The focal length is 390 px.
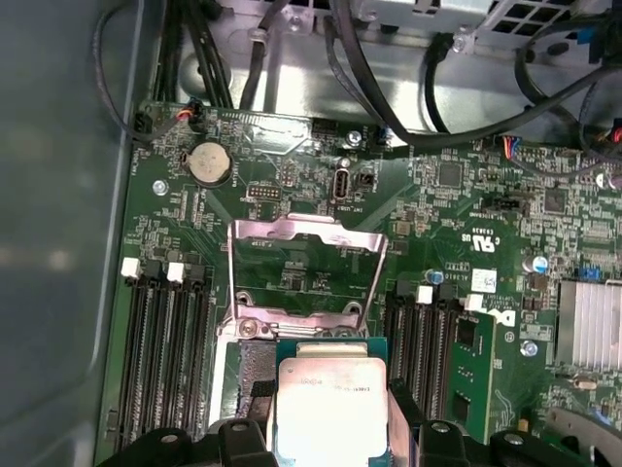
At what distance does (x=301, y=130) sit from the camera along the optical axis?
0.198 metres

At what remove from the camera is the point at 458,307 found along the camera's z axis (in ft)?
0.614

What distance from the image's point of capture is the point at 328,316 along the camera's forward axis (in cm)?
18.4

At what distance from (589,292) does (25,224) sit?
244 millimetres

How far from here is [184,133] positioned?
0.639 ft

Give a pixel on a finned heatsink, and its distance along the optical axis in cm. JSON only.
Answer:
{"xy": [588, 326], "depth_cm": 18.8}

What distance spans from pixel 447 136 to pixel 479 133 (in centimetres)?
1.6

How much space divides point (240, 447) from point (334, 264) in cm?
11.1

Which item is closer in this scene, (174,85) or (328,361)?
(328,361)

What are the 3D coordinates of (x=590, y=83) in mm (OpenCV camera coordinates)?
(137, -75, 185)

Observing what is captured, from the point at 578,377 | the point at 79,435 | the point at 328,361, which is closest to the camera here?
the point at 328,361

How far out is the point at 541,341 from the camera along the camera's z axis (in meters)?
0.198

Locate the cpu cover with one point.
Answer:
(306, 231)

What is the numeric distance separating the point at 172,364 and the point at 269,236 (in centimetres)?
7.7

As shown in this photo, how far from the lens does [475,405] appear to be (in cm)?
16.8

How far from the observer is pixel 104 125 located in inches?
6.64

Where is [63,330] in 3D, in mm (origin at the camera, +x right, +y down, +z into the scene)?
(-98, 37, 153)

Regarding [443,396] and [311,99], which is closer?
[443,396]

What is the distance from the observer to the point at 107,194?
0.584 feet
